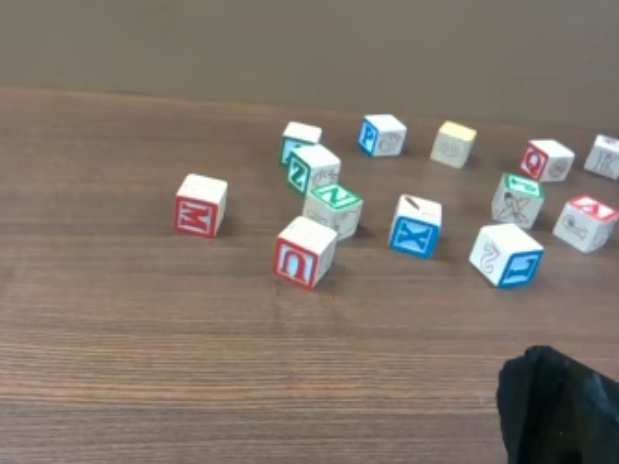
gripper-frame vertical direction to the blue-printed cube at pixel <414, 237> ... Down
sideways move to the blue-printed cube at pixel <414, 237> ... Right: 5.2 inches
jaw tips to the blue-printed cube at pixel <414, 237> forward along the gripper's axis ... 11.3 inches
